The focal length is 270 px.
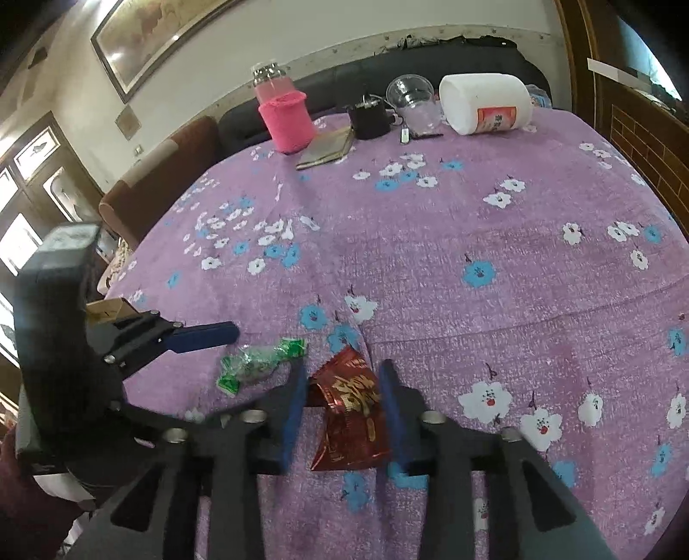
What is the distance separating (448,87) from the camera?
23.2cm

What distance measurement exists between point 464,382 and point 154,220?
1.577 meters

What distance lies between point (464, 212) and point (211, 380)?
247 millimetres

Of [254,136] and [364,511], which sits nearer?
[364,511]

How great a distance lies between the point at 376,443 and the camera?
99 millimetres

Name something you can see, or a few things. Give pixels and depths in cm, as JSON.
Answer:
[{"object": "red snack packet", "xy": [351, 414], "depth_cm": 10.3}]

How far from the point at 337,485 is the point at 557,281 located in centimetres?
18.2

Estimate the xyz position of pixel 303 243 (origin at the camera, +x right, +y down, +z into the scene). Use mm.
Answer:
(-34, -49, 234)

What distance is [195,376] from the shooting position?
19.1 centimetres

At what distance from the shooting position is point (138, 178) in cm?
100.2

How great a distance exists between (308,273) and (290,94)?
355 mm

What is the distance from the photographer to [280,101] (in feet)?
1.128

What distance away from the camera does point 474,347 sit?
5.26 inches

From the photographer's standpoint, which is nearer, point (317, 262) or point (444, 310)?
point (444, 310)

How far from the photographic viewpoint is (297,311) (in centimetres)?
19.2

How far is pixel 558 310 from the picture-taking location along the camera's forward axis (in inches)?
4.77

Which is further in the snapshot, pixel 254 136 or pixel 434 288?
pixel 254 136

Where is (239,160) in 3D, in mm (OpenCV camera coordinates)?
(-238, -322, 529)
